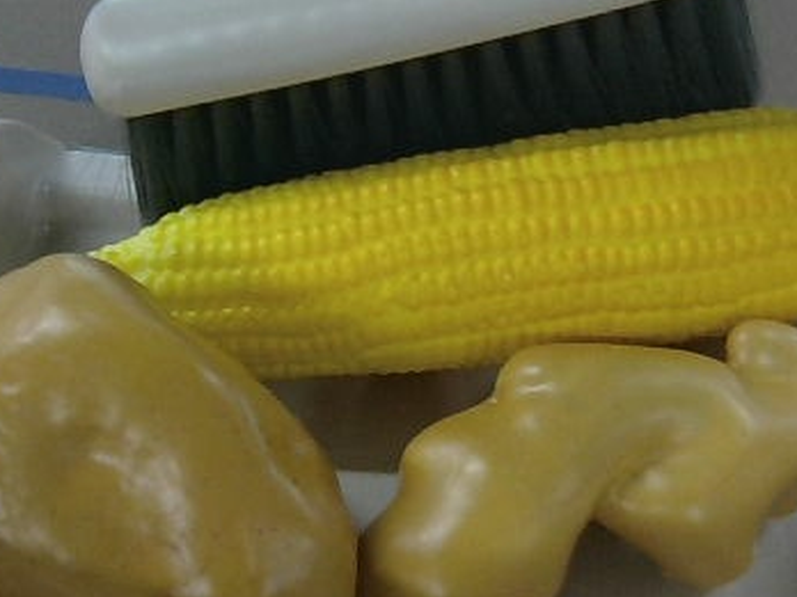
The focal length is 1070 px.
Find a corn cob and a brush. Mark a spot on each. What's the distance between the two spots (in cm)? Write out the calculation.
Corn cob: at (676, 229), depth ≈ 22.1 cm
Brush: at (580, 1), depth ≈ 20.8 cm
Difference across the image ≈ 4.9 cm
Depth difference = 22.1 - 20.8 = 1.3 cm
Straight-line distance = √(difference across the image² + depth difference²) = √(4.9² + 1.3²) = 5.1 cm
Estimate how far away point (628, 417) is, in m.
0.21
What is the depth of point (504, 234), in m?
0.22
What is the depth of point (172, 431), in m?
0.17
